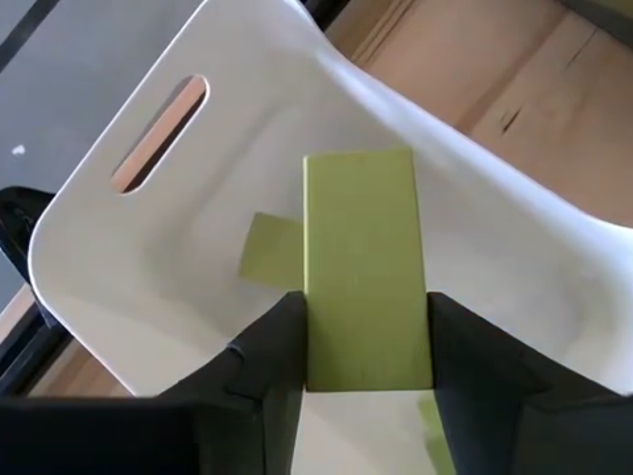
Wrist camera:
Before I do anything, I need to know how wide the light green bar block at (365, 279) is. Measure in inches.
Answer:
The light green bar block at (365, 279): about 1.1 inches.
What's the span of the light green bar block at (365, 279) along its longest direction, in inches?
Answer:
Best guess, 2.2 inches.
